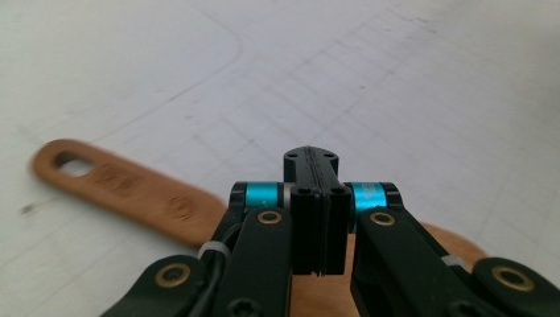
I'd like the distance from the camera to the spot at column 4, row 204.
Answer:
approximately 12.8 cm
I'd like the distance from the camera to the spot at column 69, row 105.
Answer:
approximately 16.3 cm
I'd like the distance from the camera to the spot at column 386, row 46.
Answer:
approximately 22.5 cm
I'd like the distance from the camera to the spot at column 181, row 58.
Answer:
approximately 19.4 cm
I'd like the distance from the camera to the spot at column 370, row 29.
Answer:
approximately 23.7 cm
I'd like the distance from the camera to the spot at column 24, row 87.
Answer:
approximately 16.7 cm
